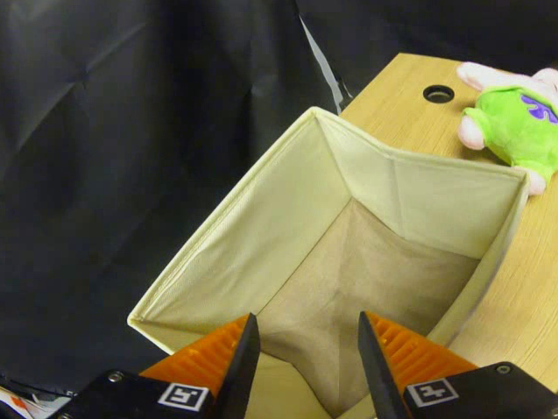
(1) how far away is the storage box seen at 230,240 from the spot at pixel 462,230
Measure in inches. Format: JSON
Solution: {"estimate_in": 8.2}
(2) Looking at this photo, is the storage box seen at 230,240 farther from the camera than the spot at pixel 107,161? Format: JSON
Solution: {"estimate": false}
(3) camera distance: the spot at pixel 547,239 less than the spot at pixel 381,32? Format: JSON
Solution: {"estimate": true}
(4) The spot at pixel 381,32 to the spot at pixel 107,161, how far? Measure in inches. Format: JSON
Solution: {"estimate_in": 30.4}
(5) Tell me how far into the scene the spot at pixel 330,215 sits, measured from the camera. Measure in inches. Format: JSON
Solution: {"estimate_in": 12.9}
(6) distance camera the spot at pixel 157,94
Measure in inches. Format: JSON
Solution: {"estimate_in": 21.8}
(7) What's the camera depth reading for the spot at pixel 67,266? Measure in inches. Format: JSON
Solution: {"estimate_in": 21.8}
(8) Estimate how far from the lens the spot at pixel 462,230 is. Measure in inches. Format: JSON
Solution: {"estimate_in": 8.7}
